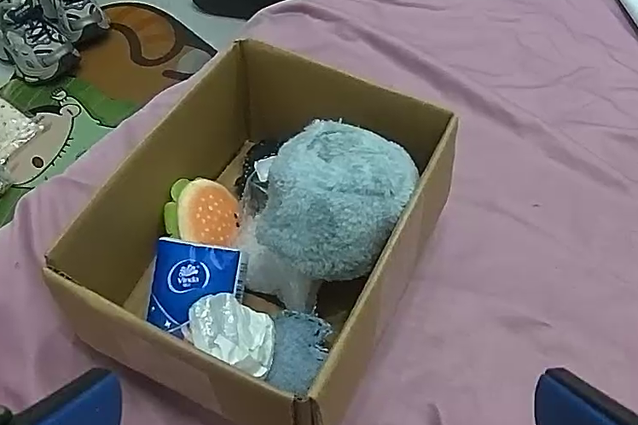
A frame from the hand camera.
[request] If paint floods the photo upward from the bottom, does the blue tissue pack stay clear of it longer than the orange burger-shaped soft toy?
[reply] No.
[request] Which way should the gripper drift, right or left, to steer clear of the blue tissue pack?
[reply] Right.
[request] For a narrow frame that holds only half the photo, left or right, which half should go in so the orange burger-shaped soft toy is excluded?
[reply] Right.
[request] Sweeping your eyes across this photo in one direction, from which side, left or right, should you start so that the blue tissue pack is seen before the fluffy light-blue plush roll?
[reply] Left.
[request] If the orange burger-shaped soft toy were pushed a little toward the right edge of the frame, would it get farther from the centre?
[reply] No.
